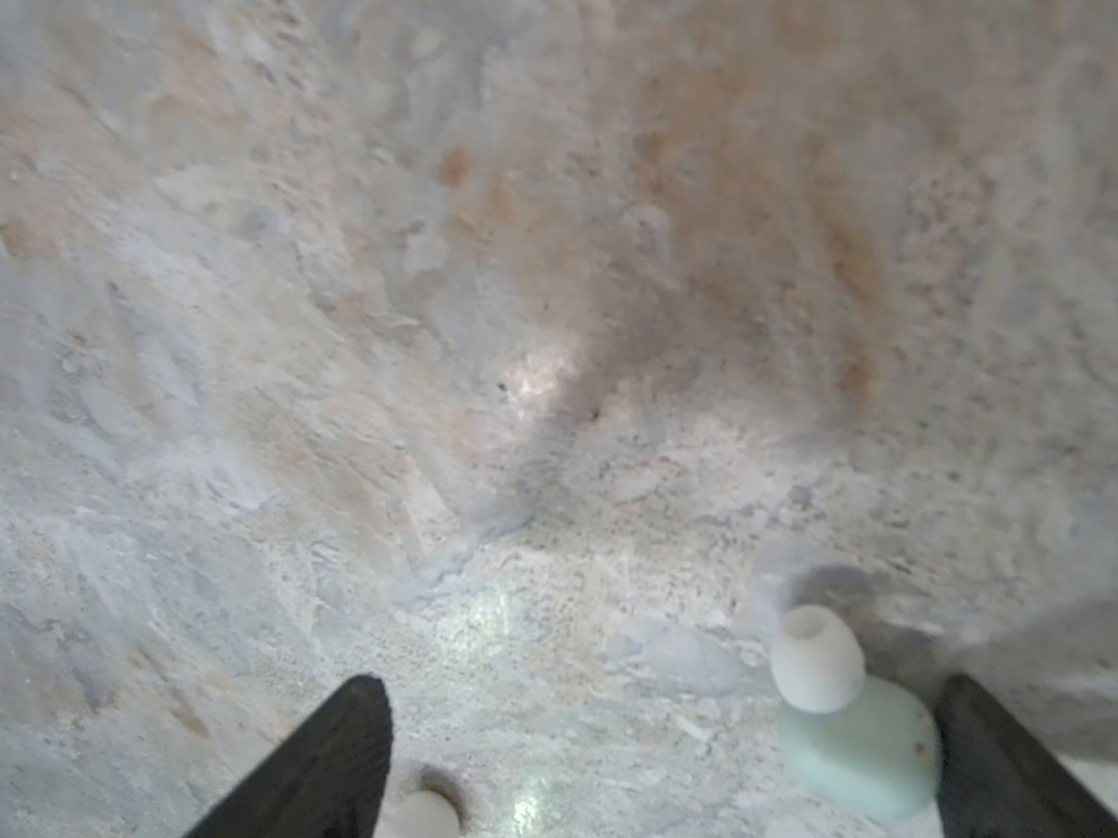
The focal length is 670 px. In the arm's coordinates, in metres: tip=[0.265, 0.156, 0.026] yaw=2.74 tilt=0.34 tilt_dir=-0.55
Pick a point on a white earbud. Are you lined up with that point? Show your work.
White earbud: pixel (818, 667)
Going straight down, the gripper lands at: (669, 636)
Error right in the picture ≈ 0.022 m
Error up in the picture ≈ 0.008 m (as if seen from straight overhead; perspective puts the point's pixel below the landing spot)
Picture right, in the arm's axes = (cos(yaw), sin(yaw)) = (cos(2.74), sin(2.74)) = (-0.920, 0.391)
Picture up, in the arm's axes = (-sin(yaw), cos(yaw)) = (-0.391, -0.920)
Move = error right × picture right + error up × picture up = 0.022 × (-0.920, 0.391) + 0.008 × (-0.391, -0.920) = (-0.023, 0.001) m
Target = tip + move = (0.265, 0.156) + (-0.023, 0.001) = (0.242, 0.157) m
Distance to move = √((-0.023)² + 0.001²) = 0.023 m
Lined up (within 0.02 m)? 0.023 ≥ 0.02, so no
